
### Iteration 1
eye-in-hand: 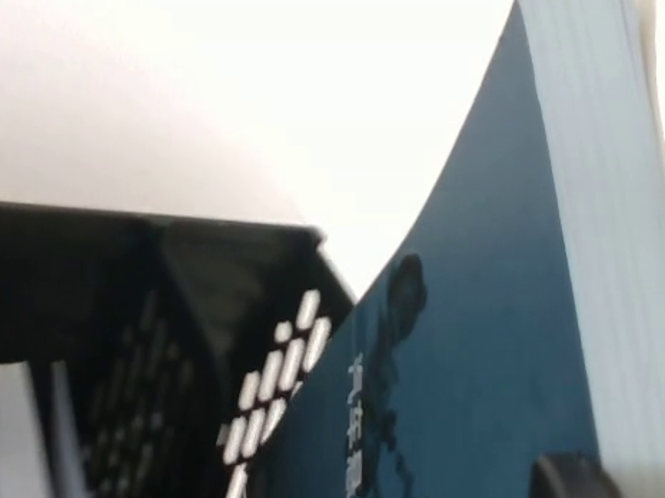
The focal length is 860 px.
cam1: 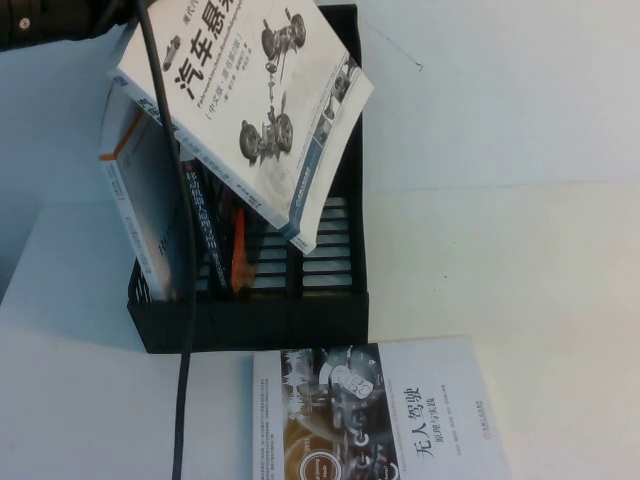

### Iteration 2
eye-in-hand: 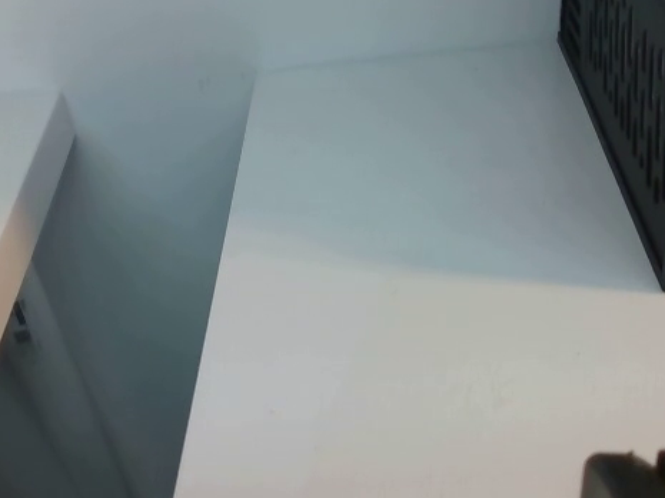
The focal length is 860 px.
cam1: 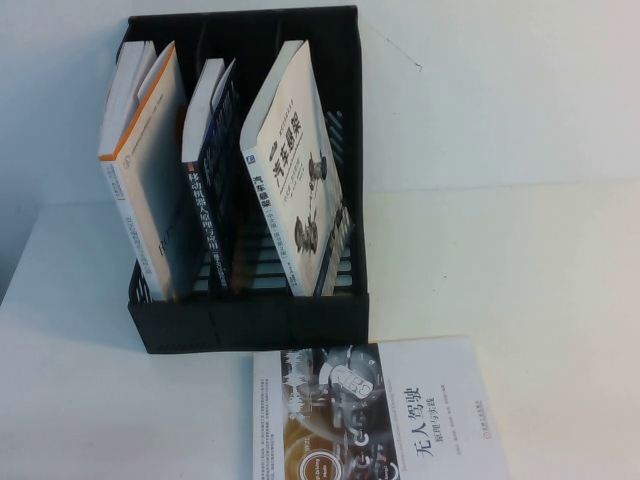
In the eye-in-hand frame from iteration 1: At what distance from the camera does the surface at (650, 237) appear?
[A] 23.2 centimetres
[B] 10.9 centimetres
B
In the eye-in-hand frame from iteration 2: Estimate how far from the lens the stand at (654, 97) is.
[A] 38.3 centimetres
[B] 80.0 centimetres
A
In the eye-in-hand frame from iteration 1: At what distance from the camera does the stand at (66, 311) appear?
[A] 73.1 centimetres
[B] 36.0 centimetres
B
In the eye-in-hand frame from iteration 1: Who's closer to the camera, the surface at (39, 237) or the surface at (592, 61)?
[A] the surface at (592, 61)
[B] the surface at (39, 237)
A
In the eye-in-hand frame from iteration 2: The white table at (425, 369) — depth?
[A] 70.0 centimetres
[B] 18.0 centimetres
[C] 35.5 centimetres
C
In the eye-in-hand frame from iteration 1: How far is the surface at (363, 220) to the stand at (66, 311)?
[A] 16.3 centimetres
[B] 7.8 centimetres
A
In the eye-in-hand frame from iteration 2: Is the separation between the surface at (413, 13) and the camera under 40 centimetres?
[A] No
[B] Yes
A
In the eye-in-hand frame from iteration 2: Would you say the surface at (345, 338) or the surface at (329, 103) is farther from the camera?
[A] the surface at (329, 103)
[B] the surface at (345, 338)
A
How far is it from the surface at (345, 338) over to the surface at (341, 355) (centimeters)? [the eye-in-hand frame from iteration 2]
1.1 centimetres
